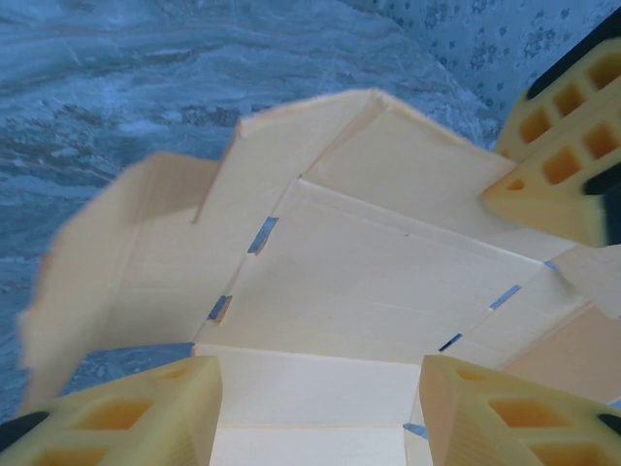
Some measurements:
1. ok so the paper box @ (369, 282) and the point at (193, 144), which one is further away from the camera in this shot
Between the paper box @ (369, 282) and the point at (193, 144), the greater distance from the camera belongs to the point at (193, 144).
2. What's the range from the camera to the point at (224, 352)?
The camera is separated from the point at (224, 352) by 16.4 cm.
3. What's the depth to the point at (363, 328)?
The point at (363, 328) lies at roughly 17.9 cm from the camera.
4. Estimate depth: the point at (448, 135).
The range from the camera to the point at (448, 135) is 11.2 cm.
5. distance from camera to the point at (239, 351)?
From the viewpoint of this photo, the point at (239, 351) is 16.7 cm away.
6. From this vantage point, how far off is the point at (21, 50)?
Along the camera's viewing axis, the point at (21, 50) is 31.0 cm out.
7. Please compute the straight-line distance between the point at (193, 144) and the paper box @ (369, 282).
The vector from the point at (193, 144) to the paper box @ (369, 282) has a length of 23.1 cm.
